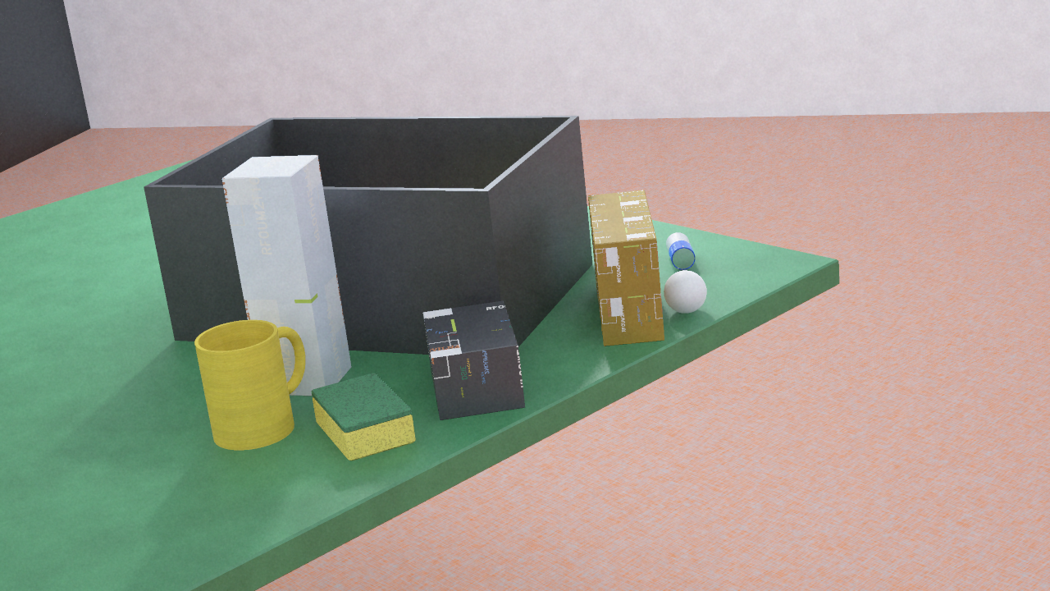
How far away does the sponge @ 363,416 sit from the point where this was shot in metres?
The camera is 1.31 metres from the sponge @ 363,416.
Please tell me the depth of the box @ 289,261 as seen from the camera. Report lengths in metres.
Roughly 1.39 metres from the viewpoint.
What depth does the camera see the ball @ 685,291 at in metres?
1.51 metres from the camera.
